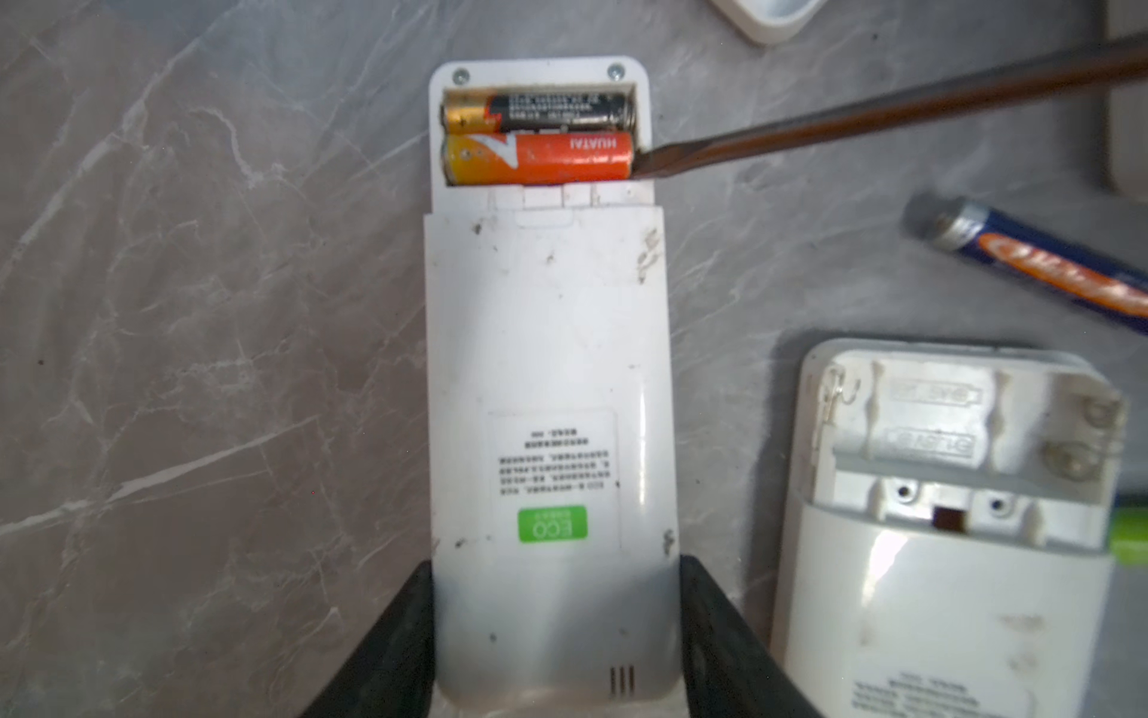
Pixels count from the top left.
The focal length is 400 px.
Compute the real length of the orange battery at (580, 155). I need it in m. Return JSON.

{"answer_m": 0.043}

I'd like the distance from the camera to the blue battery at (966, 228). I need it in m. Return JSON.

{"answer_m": 0.082}

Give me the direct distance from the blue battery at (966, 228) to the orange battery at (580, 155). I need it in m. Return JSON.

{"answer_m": 0.081}

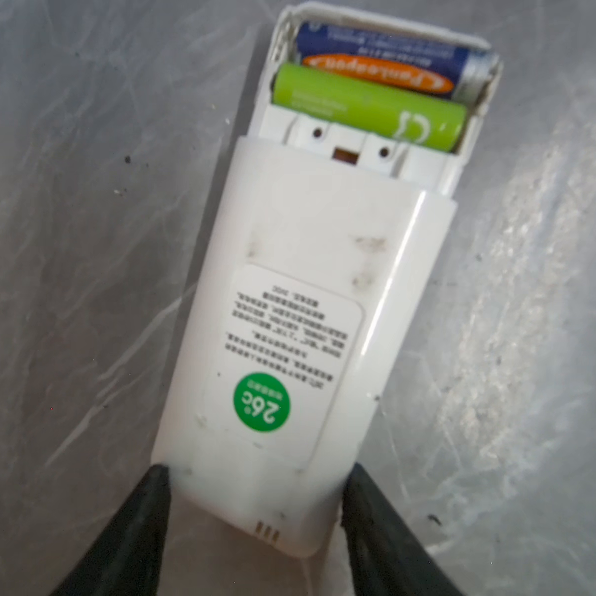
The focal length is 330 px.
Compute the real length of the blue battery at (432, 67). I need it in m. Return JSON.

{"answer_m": 0.044}

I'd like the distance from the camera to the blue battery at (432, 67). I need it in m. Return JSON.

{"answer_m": 0.074}

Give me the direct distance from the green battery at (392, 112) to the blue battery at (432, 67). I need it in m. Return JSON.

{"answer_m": 0.013}

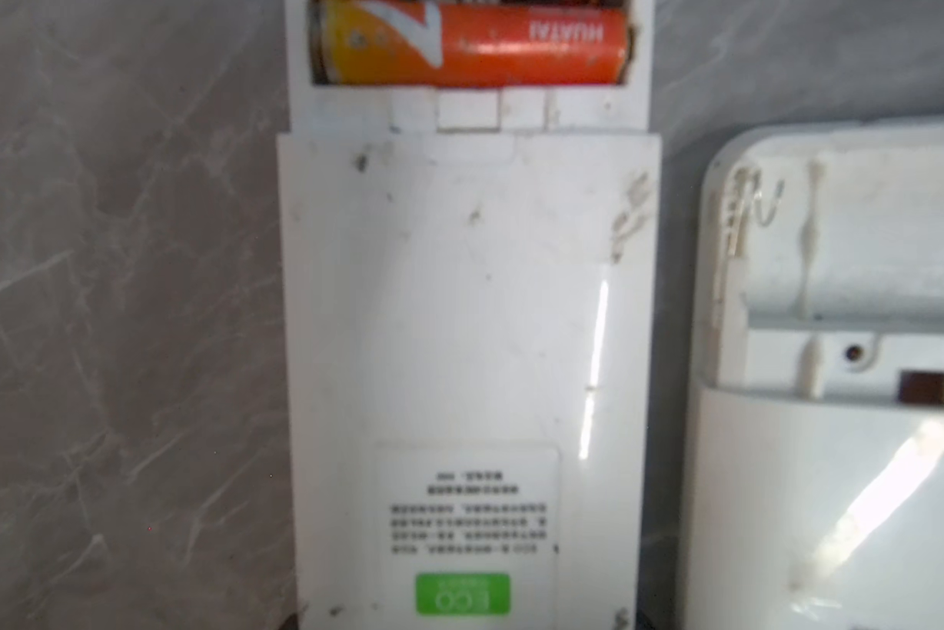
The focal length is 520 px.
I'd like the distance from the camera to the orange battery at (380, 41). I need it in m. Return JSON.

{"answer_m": 0.072}

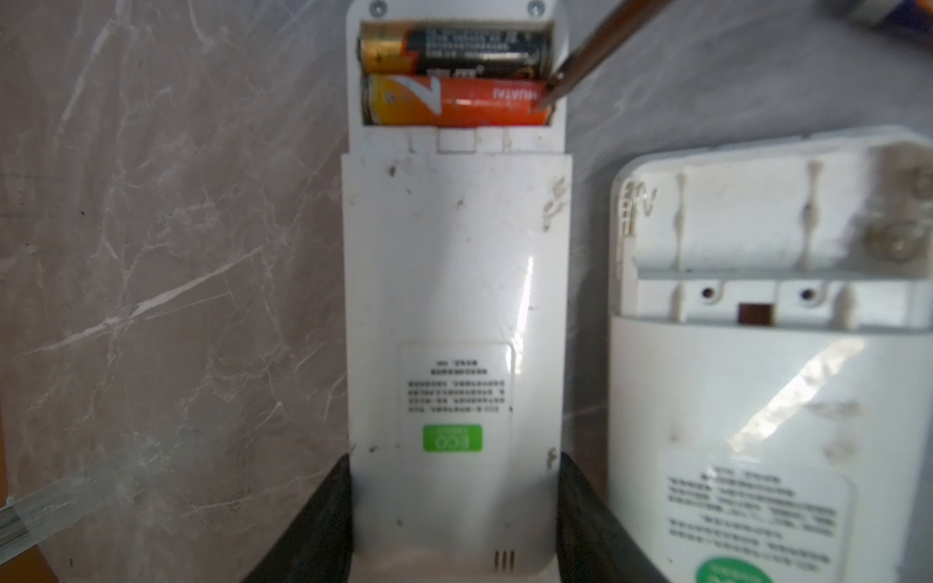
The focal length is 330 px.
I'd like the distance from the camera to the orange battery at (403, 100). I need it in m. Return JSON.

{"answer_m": 0.076}

